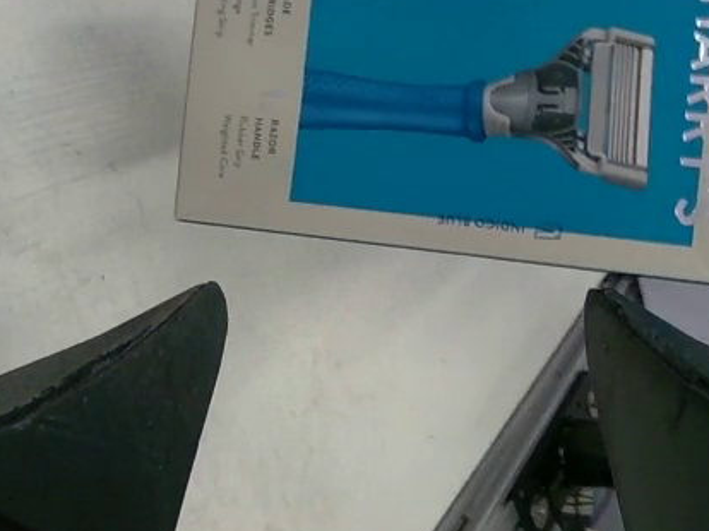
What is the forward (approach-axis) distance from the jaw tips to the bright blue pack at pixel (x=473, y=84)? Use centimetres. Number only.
9.2
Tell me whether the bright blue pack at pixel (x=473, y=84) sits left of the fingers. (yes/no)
no
